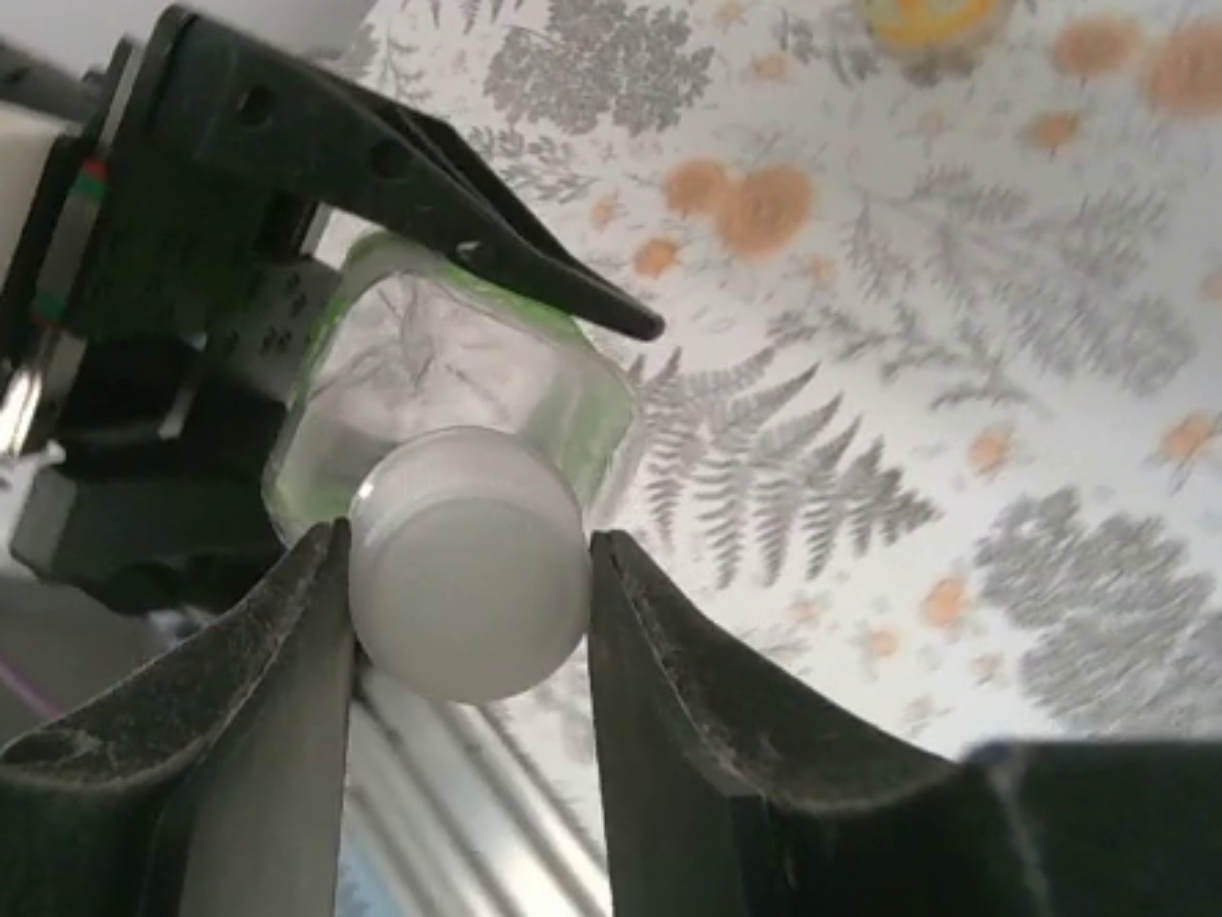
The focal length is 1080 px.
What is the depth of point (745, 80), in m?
0.522
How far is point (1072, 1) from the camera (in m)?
0.435
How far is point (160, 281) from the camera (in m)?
0.206
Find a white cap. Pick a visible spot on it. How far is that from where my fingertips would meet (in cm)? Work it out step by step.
Where the fingertips would meet: pixel (475, 546), depth ≈ 14.9 cm
White cap: pixel (468, 555), depth ≈ 13.6 cm
Ahead = object depth - fingertip depth = 13.6 - 14.9 = -1.3 cm
Right of the fingertips ≈ -0.1 cm
Down from the fingertips ≈ 0.0 cm
Straight-line distance = √(ahead² + right² + down²) = √((-1.3)² + (-0.1)² + 0.0²) = 1.3 cm
